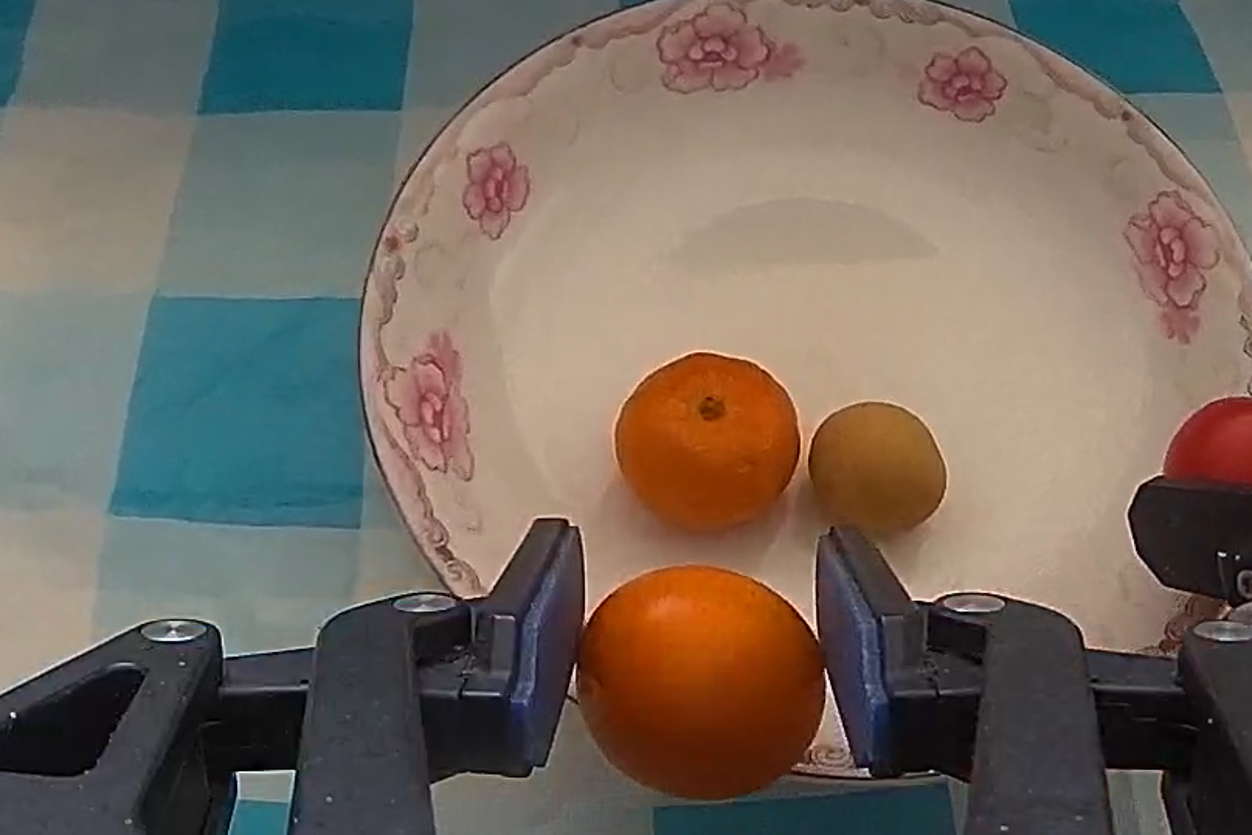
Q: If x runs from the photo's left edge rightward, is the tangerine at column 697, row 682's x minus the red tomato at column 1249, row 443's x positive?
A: no
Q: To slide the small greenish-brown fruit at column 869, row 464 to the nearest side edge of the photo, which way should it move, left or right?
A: right
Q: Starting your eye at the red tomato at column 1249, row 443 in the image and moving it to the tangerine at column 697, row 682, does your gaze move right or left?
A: left
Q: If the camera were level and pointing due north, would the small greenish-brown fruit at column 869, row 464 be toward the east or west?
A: east
